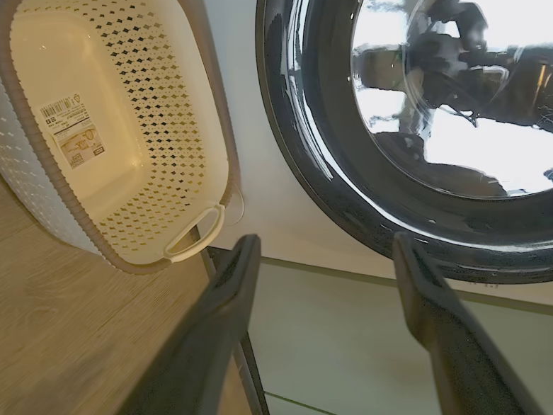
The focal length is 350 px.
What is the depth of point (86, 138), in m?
0.44
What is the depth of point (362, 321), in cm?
56.9
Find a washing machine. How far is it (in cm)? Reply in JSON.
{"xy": [506, 101], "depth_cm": 36.4}
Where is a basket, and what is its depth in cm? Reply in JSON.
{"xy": [78, 62], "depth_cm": 41.9}
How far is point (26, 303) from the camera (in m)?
0.39
